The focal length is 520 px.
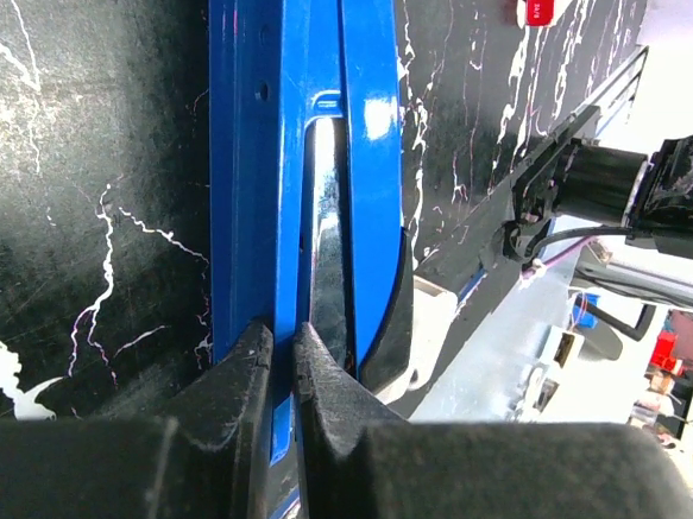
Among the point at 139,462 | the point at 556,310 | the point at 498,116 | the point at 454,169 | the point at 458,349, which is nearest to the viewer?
the point at 139,462

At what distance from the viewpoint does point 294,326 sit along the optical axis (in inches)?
5.37

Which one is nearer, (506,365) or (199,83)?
(199,83)

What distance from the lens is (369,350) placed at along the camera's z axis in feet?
0.551

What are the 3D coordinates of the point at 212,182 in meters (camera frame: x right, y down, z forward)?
(-0.035, -0.020, 0.130)

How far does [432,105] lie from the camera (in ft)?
0.797

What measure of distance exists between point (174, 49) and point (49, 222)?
51mm

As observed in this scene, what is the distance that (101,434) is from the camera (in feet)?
0.103

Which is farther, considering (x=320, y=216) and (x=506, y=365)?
(x=506, y=365)

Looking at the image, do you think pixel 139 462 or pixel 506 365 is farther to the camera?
pixel 506 365

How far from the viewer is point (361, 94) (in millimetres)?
129

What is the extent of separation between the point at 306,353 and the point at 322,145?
5.1 centimetres

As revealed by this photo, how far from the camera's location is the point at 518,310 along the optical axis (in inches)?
21.47

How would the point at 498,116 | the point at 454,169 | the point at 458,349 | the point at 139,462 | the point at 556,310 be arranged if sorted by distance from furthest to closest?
the point at 556,310 → the point at 458,349 → the point at 498,116 → the point at 454,169 → the point at 139,462

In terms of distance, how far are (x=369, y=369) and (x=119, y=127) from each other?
4.06 inches

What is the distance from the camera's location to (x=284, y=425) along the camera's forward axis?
133mm

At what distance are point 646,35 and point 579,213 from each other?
0.319 meters

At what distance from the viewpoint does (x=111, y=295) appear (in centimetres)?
12.6

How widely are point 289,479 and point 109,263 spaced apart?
160 mm

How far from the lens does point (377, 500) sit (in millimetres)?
32

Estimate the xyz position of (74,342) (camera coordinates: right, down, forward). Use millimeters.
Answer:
(-68, 21, 121)

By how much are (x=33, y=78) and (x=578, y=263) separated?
2.638ft

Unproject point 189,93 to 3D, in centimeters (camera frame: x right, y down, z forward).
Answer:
(-4.0, -4.2, 12.8)
